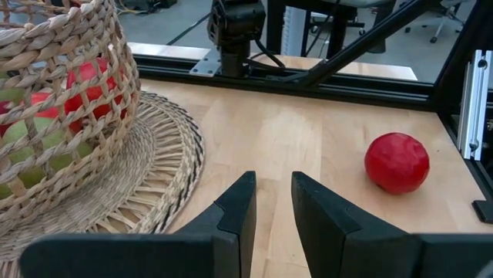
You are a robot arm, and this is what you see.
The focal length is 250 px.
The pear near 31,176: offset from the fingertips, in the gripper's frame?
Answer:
The TCP reaches the pear near 31,176 after a tool-frame translation of 0.182 meters left, 0.037 meters down and 0.077 meters forward.
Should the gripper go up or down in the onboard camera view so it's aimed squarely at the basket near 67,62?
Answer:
To line up on the basket near 67,62, the camera view shows the gripper should go up.
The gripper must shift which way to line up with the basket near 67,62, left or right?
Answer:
With the gripper as reference, the basket near 67,62 sits to the left.
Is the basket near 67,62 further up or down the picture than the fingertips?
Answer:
In the picture, the basket near 67,62 appears further up.
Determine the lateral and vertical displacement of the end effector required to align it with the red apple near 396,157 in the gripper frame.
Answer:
The in-plane displacement from the gripper axis to the red apple near 396,157 amounts to 0.146 meters right and 0.051 meters down.
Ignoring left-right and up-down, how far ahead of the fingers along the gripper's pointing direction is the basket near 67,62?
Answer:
The forward offset of the basket near 67,62 from the gripper's fingertips along the approach axis is 0.096 meters.
